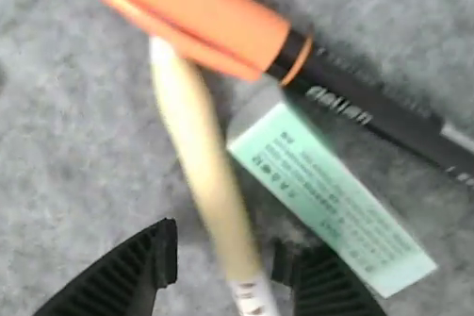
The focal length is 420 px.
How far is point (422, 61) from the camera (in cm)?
9.9
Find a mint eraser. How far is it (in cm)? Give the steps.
Location: (328, 198)
Endpoints: (308, 227), (358, 181)
Apparent span = sqrt((358 - 308)^2 + (227 - 181)^2) = 68 px
Actual span: about 1.7 cm
Depth = focal length * actual span / apparent span = 420 * 1.7 / 68 = 10.5 cm
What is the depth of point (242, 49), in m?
0.088
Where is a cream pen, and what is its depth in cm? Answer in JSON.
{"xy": [203, 164], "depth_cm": 10.4}
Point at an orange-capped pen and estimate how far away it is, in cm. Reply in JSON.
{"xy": [192, 8], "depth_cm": 8.6}
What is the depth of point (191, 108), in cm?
10.0
